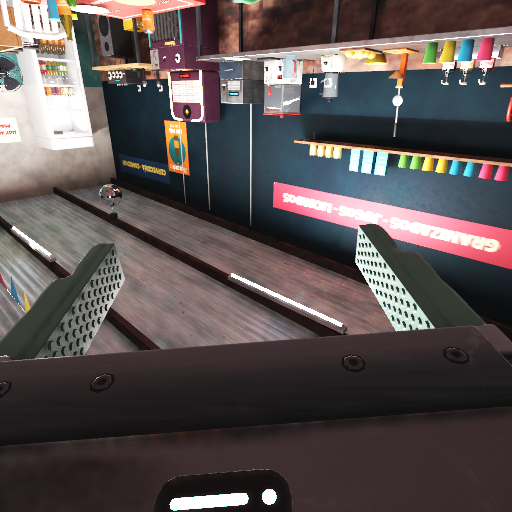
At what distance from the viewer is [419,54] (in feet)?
8.70

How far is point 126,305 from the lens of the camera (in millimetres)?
2988

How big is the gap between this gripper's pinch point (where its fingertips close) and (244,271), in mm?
3481

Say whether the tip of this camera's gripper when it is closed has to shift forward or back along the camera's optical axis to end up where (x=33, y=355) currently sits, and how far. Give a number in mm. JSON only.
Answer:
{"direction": "back", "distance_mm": 67}

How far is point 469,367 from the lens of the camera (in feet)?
0.22

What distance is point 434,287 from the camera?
0.366ft

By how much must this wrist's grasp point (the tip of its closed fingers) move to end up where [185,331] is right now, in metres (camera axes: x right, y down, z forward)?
(-0.541, 0.590, 2.548)

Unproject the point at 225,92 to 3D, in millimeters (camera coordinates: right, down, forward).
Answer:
(-309, -1659, 3530)

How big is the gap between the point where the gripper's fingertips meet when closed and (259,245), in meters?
4.08

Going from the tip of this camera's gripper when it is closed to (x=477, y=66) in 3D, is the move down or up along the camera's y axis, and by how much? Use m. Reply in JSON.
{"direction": "up", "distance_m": 1.327}

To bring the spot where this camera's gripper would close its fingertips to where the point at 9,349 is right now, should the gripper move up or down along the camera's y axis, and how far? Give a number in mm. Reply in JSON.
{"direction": "down", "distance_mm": 28}

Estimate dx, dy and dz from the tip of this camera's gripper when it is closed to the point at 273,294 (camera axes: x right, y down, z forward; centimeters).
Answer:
(15.6, 32.7, 277.8)

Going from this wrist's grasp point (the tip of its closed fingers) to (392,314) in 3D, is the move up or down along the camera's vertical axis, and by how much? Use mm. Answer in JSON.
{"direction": "down", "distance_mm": 23}

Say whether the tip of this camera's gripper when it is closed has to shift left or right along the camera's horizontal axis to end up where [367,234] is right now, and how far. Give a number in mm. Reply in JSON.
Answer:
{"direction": "right", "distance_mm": 56}

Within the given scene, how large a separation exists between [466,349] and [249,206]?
4.37 m

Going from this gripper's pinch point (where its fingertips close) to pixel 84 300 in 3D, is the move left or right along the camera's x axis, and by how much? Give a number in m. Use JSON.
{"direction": "left", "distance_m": 0.054}

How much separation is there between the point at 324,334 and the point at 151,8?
2.45 metres

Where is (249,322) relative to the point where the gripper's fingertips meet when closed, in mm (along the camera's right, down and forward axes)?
(-45, 547, 2691)

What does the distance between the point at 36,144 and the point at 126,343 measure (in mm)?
4453

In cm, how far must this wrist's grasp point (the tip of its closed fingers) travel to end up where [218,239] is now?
424.0
